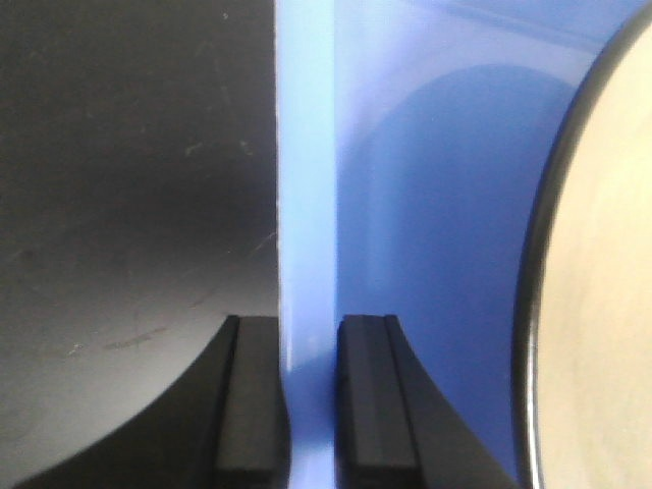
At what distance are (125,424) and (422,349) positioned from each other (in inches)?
4.95

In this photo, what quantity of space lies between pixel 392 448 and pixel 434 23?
0.16 metres

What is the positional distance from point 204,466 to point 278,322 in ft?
0.12

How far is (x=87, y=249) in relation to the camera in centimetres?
32.3

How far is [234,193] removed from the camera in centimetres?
37.0

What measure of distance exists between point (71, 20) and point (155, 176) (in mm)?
111

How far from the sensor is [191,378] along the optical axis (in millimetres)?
83

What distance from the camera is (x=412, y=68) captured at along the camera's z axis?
181 mm

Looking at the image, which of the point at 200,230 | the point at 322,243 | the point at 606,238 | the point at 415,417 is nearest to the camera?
the point at 415,417

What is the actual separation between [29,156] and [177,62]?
0.377ft

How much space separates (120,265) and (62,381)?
0.261 ft

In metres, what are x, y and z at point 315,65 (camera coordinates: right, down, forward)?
(0.000, -0.033, 0.104)

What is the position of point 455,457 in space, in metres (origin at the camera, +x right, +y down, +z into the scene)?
(0.019, 0.031, 0.067)

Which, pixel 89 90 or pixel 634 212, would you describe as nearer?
pixel 634 212

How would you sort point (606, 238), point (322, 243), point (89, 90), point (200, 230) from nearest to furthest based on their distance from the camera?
point (322, 243) < point (606, 238) < point (89, 90) < point (200, 230)

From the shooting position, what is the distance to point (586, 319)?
5.54 inches

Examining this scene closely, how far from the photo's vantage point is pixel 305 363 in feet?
0.31

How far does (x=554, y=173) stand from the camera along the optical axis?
0.316 ft

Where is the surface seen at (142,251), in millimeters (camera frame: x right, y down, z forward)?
(-116, 17, 339)

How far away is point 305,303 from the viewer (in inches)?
3.86

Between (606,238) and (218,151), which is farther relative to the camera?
(218,151)

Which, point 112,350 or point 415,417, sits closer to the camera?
point 415,417

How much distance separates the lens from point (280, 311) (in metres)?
0.10
